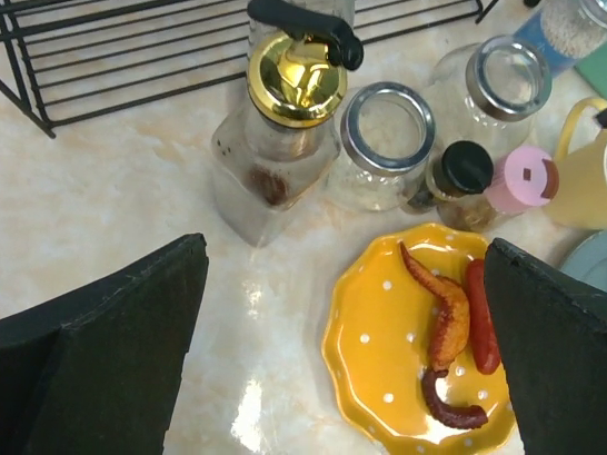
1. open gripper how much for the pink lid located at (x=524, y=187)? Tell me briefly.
55 mm, roughly.
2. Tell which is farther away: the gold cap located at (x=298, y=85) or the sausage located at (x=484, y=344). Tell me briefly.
the sausage
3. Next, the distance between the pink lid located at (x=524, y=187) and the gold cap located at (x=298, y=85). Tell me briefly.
Roughly 246 mm in a straight line.
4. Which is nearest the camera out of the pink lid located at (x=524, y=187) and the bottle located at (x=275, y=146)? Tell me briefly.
The bottle.
